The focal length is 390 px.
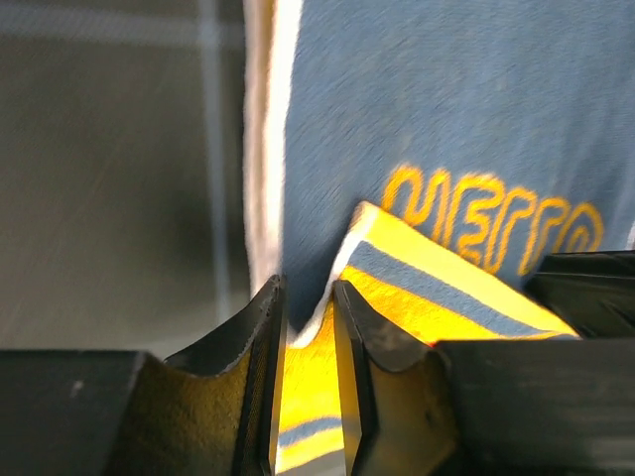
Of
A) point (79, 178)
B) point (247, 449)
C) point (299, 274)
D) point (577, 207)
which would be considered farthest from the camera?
point (577, 207)

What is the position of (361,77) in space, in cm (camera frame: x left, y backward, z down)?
(-1.6, -14.0, -5.9)

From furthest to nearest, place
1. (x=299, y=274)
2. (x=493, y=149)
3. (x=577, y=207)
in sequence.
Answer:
(x=577, y=207), (x=493, y=149), (x=299, y=274)

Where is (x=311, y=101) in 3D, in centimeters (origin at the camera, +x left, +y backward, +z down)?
(0.3, -13.2, -4.7)

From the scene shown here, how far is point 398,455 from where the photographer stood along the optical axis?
58mm

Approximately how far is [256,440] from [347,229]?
8.9 centimetres

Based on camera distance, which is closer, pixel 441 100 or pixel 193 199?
pixel 193 199

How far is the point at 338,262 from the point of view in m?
0.153

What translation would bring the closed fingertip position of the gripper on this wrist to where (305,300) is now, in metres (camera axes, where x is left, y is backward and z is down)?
(0.002, -0.006, 0.006)

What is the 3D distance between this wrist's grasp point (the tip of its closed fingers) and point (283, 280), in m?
0.011

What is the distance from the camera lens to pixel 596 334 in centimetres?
20.2

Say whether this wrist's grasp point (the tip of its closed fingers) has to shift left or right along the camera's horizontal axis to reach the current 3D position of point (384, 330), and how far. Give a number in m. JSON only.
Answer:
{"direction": "right", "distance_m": 0.019}

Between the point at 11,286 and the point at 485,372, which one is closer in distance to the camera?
the point at 485,372

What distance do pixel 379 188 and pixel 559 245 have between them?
14.2cm

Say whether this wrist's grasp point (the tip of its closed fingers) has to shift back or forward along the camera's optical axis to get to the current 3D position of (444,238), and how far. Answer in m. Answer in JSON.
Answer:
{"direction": "forward", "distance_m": 0.035}

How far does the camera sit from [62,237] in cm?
12.1

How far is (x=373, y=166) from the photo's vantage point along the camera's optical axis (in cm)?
15.1

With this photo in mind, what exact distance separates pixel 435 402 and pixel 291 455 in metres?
0.172

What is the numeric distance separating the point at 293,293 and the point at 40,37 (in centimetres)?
11.0

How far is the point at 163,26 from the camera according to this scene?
4.46 inches

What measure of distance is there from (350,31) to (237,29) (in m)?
0.039

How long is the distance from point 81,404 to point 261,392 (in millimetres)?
64

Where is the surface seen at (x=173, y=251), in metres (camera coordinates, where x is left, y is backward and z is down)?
(0.051, -0.137, 0.004)

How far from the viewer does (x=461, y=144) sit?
0.170 meters

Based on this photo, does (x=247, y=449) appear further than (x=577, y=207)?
No

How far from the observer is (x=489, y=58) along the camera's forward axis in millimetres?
164

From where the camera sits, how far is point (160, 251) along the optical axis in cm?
13.5
